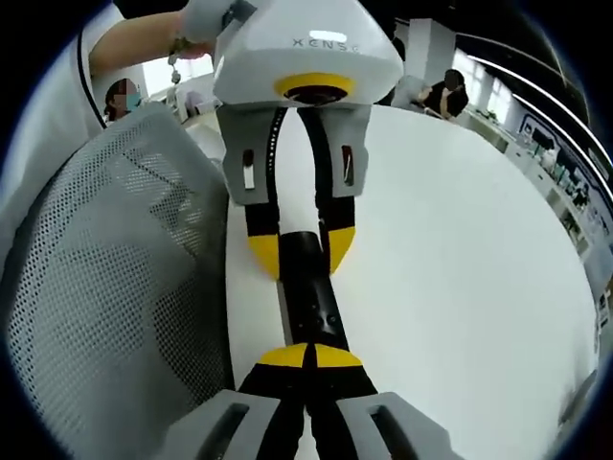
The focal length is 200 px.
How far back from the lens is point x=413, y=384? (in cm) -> 11.8 cm
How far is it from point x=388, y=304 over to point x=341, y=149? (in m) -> 0.132 m
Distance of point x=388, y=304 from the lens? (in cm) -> 16.3 cm
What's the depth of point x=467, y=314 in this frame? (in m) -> 0.151 m
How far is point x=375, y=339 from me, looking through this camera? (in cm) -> 14.5 cm
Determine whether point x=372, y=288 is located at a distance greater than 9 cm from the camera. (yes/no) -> yes
